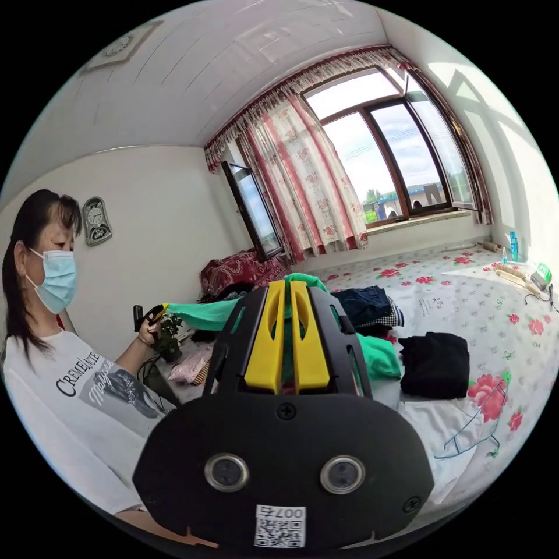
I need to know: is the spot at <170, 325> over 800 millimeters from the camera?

Yes

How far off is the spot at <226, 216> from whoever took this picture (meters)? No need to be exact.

The camera is 2.34 meters from the spot at <226, 216>.

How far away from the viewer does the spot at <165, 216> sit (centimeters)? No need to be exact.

Its depth is about 161 centimeters.

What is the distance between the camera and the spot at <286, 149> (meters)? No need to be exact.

That's 1.70 meters.

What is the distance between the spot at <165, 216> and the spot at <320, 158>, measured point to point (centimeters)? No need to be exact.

Approximately 199 centimeters.

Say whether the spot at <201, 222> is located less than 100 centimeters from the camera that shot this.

No

